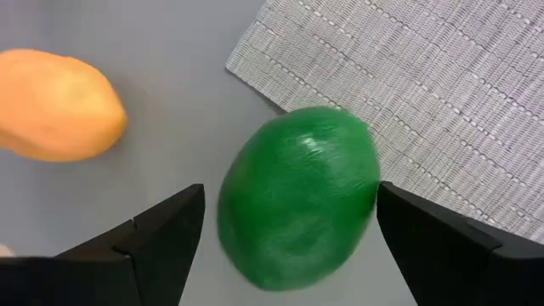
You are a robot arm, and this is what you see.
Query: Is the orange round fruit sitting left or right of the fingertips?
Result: left
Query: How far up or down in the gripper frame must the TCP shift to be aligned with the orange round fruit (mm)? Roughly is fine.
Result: 26 millimeters up
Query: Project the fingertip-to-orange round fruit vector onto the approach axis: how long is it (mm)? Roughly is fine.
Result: ~32 millimeters
